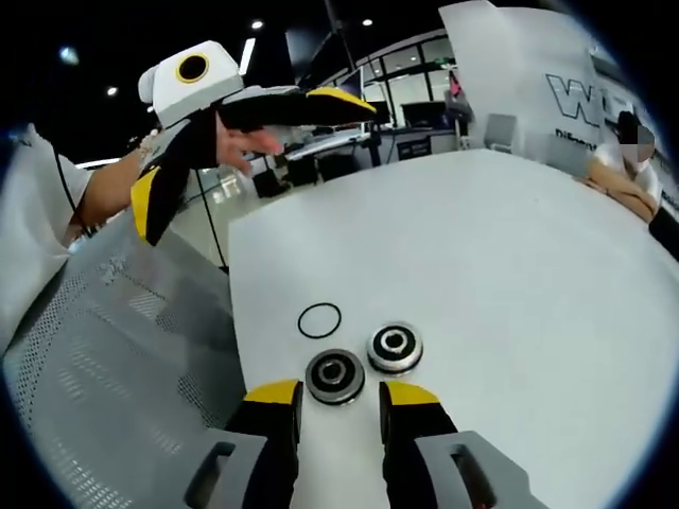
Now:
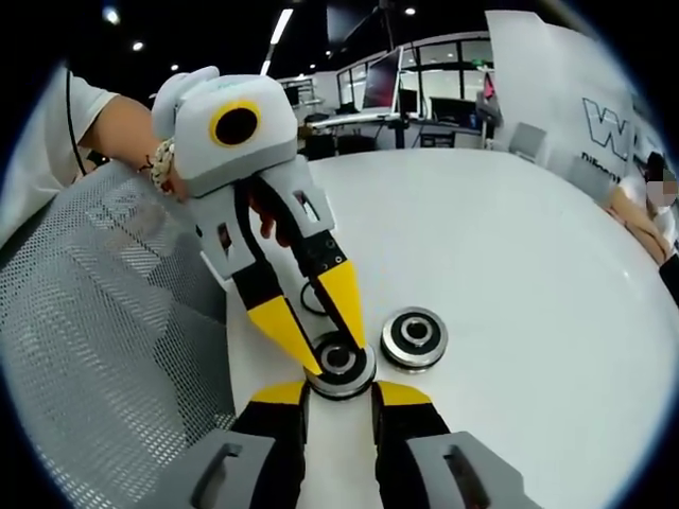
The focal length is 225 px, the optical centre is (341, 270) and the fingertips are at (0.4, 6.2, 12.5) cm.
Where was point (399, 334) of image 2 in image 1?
[379, 346]
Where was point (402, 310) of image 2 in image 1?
[382, 324]
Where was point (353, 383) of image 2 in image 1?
[346, 390]
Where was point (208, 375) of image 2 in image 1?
[228, 401]
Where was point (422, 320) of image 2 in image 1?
[398, 332]
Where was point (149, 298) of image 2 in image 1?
[165, 341]
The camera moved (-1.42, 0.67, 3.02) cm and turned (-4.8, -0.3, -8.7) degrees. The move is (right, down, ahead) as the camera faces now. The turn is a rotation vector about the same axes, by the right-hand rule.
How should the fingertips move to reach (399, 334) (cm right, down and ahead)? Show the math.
Same point in image 1: (379, 346)
Lens distortion: small
Without the rotation = (379, 346) rotated by (4.8, 0.3, 8.7) degrees = (369, 330)
Shift in x = 369 - 399 = -30 px
Pixels from centre = 369 - 341 = 28 px
Depth = (focal length × move right - pixels from centre × move ahead) / shift = (225 × (-1.42) - 28 × 3.02) / (-30) = (-319.5 - 84.56) / (-30) = -404.06 / (-30) = 13.5 cm
Right of the camera ≈ 3.6 cm
Down from the camera ≈ 4.1 cm
Offset = (right, down, depth) - fingertips = (3.6, 4.1, 13.5) - (0.4, 6.2, 12.5) = (3.2, -2.1, 1.0) cm
Between the fingers? no
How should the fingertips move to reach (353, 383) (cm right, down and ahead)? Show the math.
Same point in image 1: (346, 390)
Lens distortion: too large to triangulate
Depth by eye ≈ 11.0 cm
Right of the camera ≈ 0.6 cm
Down from the camera ≈ 6.1 cm
Offset = (right, down, depth) - fingertips = (0.6, 6.1, 11.0) - (0.4, 6.2, 12.5) = (0.2, -0.1, -1.5) cm
Between the fingers? yes
